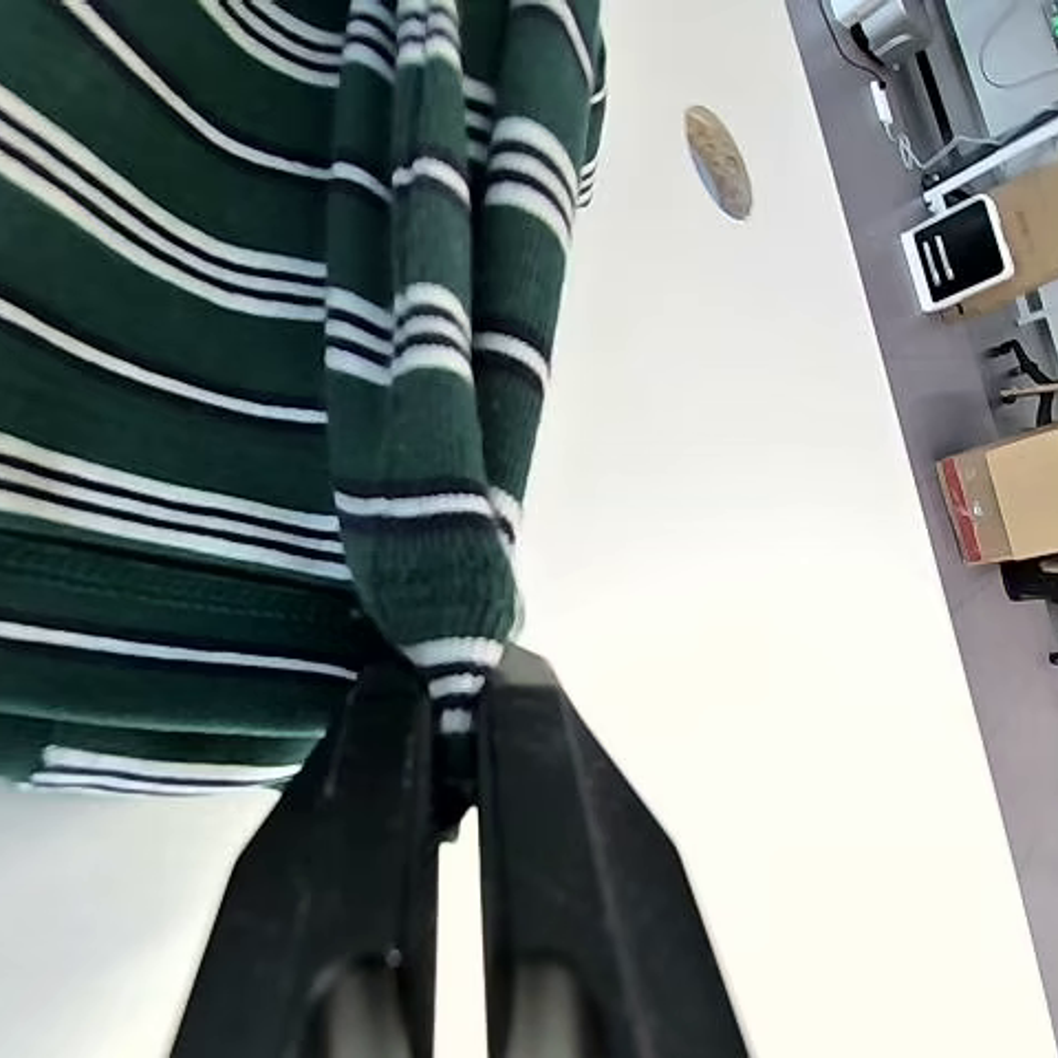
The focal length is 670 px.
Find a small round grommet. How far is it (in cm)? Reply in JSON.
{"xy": [721, 159], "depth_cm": 29.6}
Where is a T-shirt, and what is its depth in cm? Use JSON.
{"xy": [113, 331], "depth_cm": 11.6}
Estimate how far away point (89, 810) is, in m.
0.105
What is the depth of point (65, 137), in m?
0.118
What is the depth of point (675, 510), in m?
0.228
